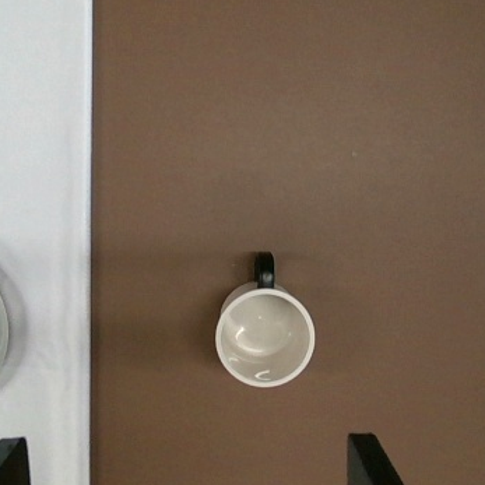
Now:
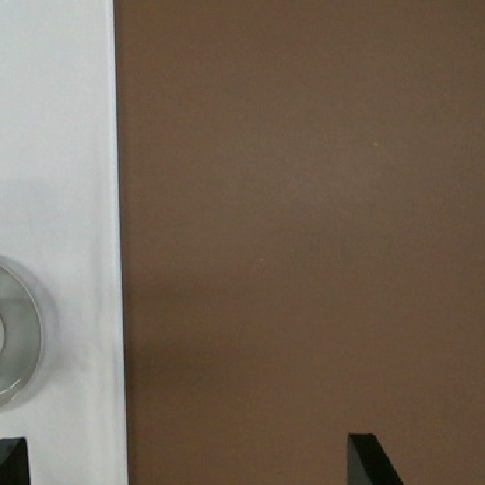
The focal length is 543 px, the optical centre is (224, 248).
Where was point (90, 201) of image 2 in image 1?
[61, 198]
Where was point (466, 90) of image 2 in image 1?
[446, 101]
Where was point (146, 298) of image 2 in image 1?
[114, 297]
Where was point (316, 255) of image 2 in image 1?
[288, 261]
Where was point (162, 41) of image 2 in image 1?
[141, 36]
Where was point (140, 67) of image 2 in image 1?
[117, 63]
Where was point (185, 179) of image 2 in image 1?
[158, 179]
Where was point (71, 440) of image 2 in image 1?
[35, 436]
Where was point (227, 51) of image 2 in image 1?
[206, 50]
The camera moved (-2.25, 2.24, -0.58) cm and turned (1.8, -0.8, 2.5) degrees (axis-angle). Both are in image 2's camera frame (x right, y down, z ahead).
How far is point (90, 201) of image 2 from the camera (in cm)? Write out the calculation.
In image 1: (61, 198)
Lens distortion: small
Corrected for the turn = (61, 198) rotated by (-1.8, 0.8, -2.5) degrees = (68, 222)
Parallax in x = 68 − 90 = -22 px
Pixels from centre = 68 − 224 = -156 px
Depth = (focal length × move right − pixels from centre × move ahead) ÷ parallax = (543 × (-2.25) − (-156) × (-0.58)) ÷ (-22) = (-1221.75 − 90.48) ÷ (-22) = -1312.23 ÷ (-22) = 59.6 cm
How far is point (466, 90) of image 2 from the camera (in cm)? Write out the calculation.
In image 1: (446, 101)
Lens distortion: small
Corrected for the turn = (446, 101) rotated by (-1.8, 0.8, -2.5) degrees = (447, 109)
Parallax in x = 447 − 466 = -19 px
Pixels from centre = 447 − 224 = 223 px
Depth = (focal length × move right − pixels from centre × move ahead) ÷ parallax = (543 × (-2.25) − 223 × (-0.58)) ÷ (-19) = (-1221.75 − (-129.34)) ÷ (-19) = -1092.41 ÷ (-19) = 57.5 cm
